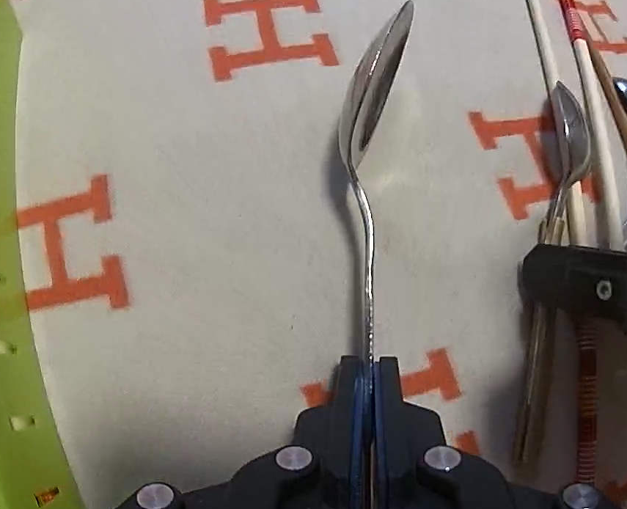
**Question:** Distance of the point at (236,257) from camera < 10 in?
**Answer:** Yes.

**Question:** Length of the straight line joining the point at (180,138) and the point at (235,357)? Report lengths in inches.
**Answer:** About 3 in, straight-line.

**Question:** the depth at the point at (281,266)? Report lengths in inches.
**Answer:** Somewhere near 5 in.

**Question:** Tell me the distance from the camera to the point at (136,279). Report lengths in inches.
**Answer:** About 5 in from the camera.

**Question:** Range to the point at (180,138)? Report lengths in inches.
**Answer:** Maybe 6 in.

